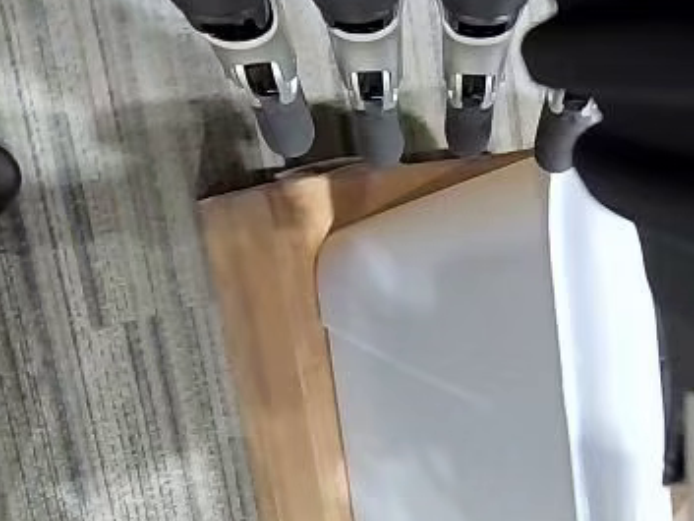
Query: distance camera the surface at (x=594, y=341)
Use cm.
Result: 20cm
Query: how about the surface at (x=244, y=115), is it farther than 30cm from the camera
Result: yes
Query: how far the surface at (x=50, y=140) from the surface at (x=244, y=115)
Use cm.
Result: 17cm
